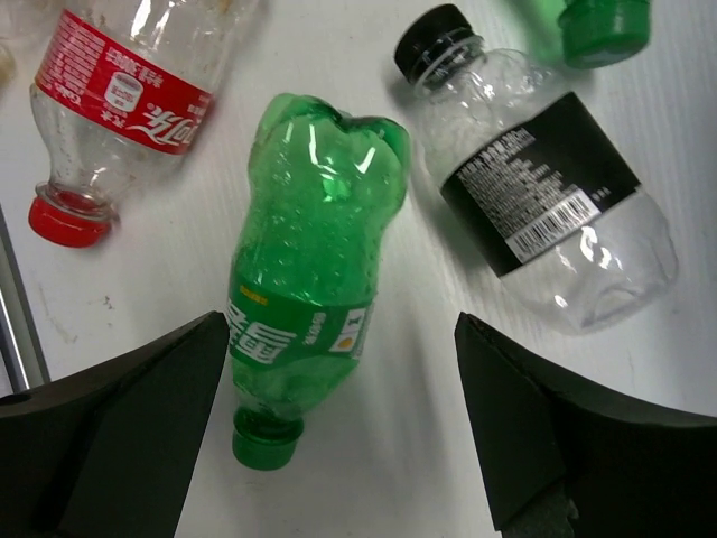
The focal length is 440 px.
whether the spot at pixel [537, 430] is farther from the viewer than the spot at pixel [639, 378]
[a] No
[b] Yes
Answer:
[a] No
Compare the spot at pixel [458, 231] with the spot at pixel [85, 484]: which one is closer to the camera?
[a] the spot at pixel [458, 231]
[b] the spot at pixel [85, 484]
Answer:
[b] the spot at pixel [85, 484]
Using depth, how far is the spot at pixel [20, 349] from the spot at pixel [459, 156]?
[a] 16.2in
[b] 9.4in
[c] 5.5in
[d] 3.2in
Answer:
[b] 9.4in
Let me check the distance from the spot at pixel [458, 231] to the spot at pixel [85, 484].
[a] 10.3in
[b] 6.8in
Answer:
[b] 6.8in
